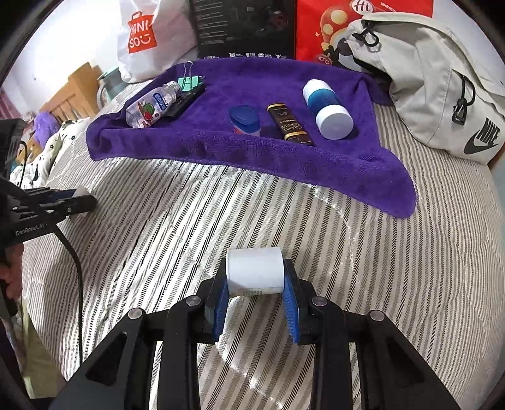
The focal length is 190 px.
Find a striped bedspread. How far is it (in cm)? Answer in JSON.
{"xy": [162, 226], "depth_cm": 15.2}
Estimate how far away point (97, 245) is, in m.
0.147
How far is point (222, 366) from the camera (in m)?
0.099
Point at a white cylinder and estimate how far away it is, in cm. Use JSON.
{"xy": [255, 271], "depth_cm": 10.2}
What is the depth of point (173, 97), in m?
0.209
